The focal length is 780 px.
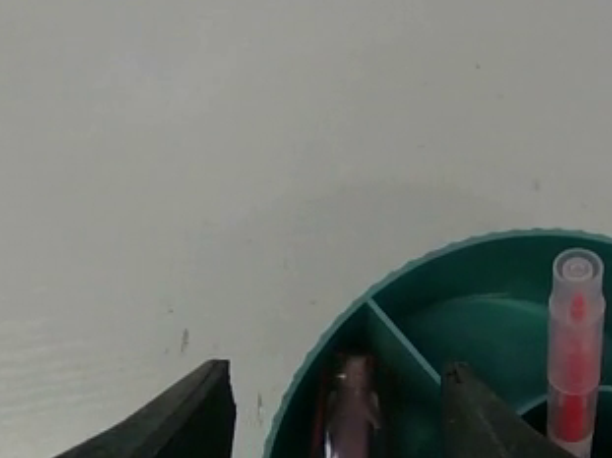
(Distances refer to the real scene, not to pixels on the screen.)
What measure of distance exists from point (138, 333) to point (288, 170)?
0.083 m

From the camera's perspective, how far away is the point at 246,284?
0.941ft

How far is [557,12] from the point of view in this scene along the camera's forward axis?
324mm

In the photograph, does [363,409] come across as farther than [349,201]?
No

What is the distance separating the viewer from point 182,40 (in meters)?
0.317

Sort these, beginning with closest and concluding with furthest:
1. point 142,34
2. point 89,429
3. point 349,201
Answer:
1. point 89,429
2. point 349,201
3. point 142,34

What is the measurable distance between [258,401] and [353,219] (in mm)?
77

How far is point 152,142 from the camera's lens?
30.4cm

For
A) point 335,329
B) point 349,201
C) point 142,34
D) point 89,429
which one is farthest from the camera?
point 142,34

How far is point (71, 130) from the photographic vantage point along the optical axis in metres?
0.305

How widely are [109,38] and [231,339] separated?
13.1 cm

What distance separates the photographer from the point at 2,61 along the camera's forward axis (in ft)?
1.028

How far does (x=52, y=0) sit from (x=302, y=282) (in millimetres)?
153

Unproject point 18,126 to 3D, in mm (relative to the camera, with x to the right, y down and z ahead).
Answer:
(-109, -38, 305)

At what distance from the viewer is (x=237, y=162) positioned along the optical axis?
0.989 ft

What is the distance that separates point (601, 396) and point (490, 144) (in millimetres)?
160

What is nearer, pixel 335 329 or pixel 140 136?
pixel 335 329

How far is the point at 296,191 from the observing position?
0.298 metres

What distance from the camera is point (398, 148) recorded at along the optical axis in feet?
0.998

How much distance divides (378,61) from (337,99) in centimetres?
2.4

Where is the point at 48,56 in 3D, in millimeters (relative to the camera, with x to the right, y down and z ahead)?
(-100, -67, 314)

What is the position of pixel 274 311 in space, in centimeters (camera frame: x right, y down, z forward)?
(-1.1, 3.0, 28.4)

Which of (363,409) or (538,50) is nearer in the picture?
(363,409)
